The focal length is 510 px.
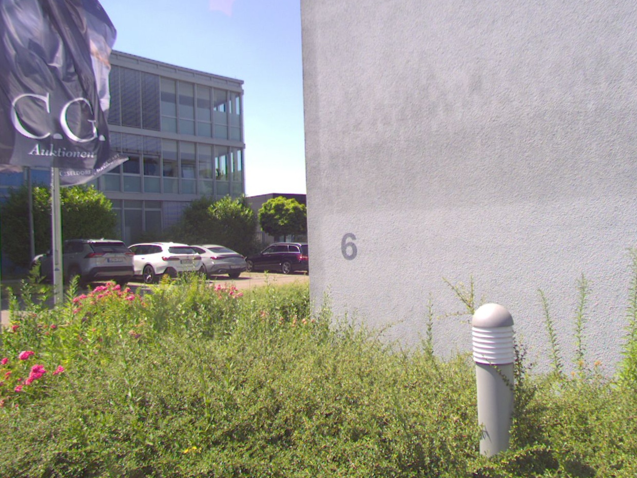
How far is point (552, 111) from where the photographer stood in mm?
5798

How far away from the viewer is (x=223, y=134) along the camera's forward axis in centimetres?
3360

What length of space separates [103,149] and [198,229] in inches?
902

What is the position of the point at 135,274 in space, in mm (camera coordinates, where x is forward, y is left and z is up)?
(19741, 6943, -1306)

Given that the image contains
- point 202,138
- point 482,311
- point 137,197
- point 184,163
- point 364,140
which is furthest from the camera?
point 184,163

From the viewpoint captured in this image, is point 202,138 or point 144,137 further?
point 202,138

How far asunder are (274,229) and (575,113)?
1244 inches

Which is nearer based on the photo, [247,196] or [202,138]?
[247,196]

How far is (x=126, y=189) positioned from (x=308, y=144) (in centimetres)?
2369

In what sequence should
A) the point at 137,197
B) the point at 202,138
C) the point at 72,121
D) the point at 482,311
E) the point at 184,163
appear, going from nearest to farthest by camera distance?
the point at 72,121, the point at 482,311, the point at 137,197, the point at 202,138, the point at 184,163

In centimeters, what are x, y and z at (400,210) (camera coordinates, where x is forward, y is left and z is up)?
(709, -114, 38)

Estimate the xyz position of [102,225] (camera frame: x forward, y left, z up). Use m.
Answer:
(23.63, 9.79, 0.60)

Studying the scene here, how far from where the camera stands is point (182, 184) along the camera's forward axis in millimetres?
31682

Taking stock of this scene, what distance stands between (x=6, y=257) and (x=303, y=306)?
64.4ft

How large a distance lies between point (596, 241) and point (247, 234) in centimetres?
2522

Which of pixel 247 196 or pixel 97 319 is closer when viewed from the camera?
pixel 97 319

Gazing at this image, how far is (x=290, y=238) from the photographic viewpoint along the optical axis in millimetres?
36561

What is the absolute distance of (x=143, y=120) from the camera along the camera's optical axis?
29704mm

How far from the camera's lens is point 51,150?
19.2 feet

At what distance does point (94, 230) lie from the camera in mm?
23348

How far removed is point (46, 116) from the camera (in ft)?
19.1

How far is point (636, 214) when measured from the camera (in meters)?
5.30

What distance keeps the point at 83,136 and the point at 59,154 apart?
0.34m
